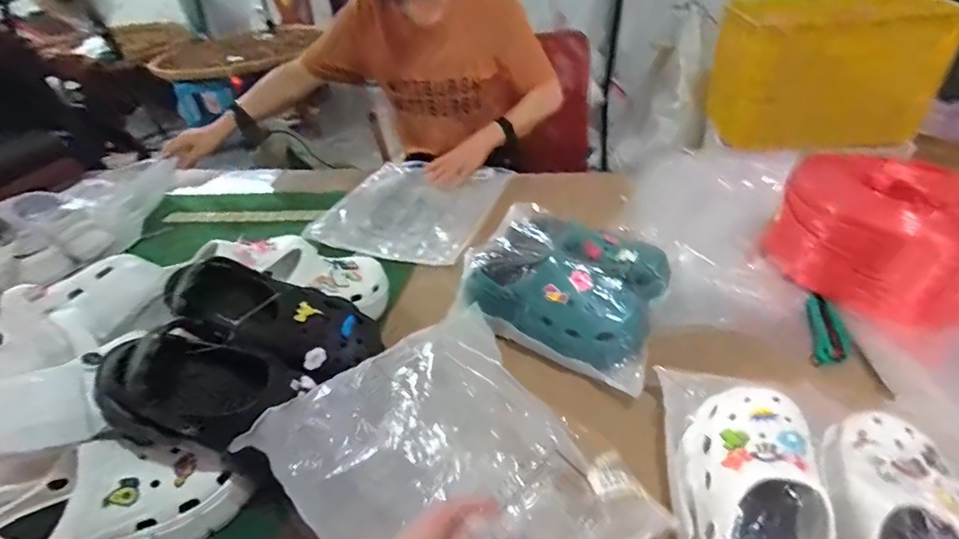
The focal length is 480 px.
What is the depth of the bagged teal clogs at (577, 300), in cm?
65.9
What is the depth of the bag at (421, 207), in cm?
97.5
